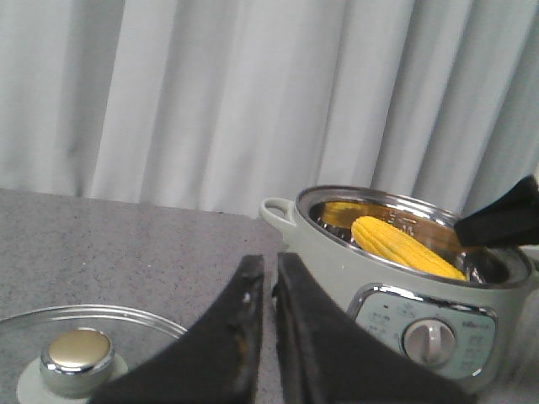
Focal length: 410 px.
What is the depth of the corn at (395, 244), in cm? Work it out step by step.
Physical span ≈ 12.7 cm
Edge pixels: (352, 227), (456, 268)
Apparent span = √((456 - 352)² + (268 - 227)²) = 112 px
Distance = focal length · physical span / apparent span = 410 · 12.7 / 112 = 46.5 cm
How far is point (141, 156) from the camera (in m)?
0.679
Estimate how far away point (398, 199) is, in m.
0.550
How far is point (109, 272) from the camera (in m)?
0.498
